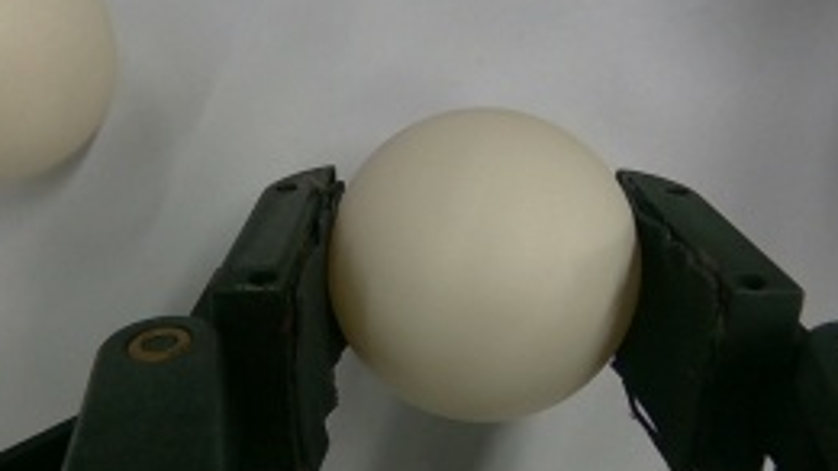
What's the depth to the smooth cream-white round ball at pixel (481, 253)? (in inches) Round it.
3 in

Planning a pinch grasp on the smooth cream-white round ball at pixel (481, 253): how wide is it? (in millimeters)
34 mm

